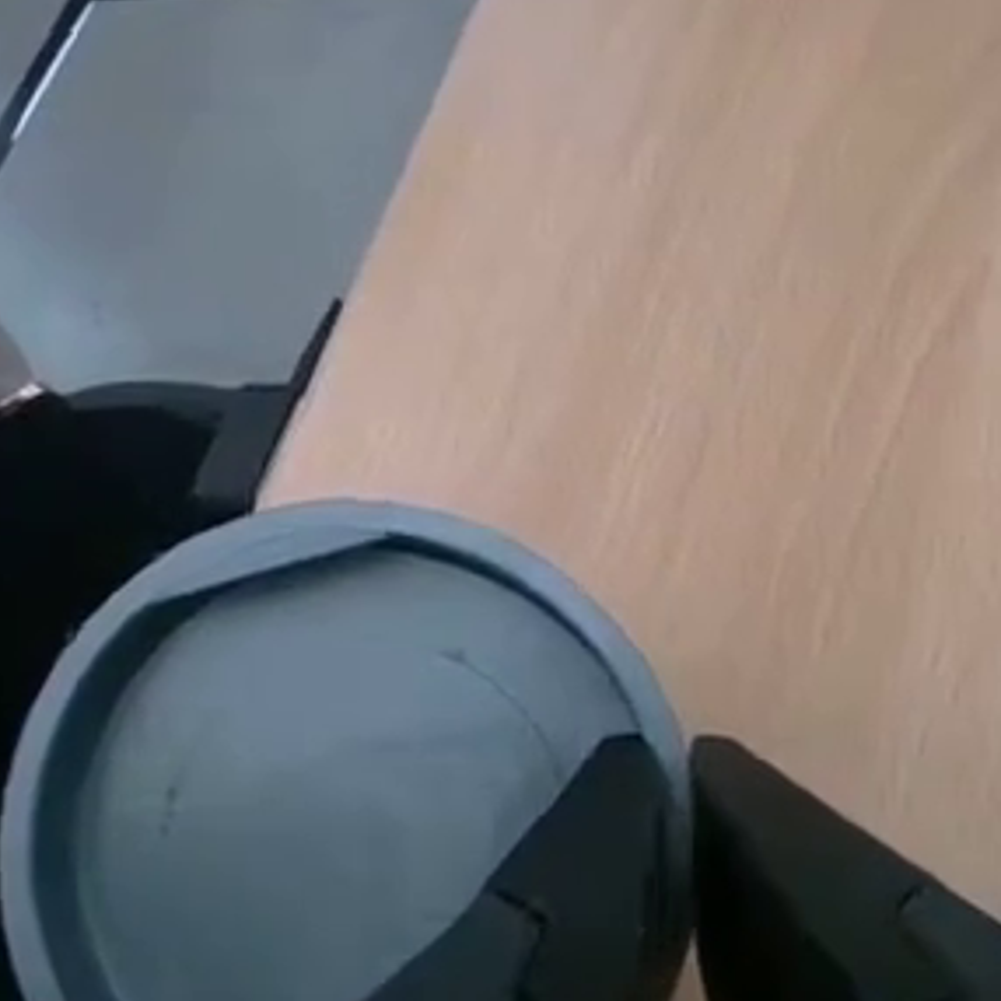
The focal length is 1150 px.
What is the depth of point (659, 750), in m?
0.101
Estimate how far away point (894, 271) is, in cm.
17.9
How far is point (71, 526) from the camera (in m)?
0.559
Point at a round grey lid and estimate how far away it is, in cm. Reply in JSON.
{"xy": [337, 694], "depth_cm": 10.9}
